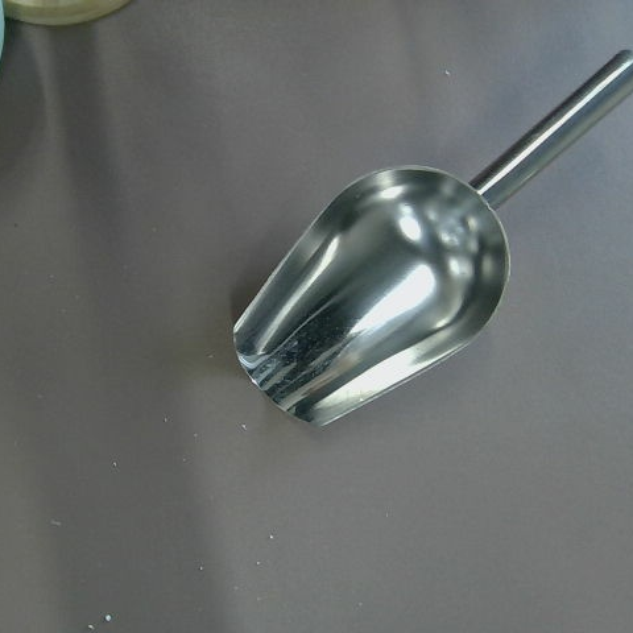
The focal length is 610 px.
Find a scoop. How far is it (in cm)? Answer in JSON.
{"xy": [379, 297], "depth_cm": 31.1}
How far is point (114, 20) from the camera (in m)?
0.337
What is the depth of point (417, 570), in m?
0.334
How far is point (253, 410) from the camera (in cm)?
33.6
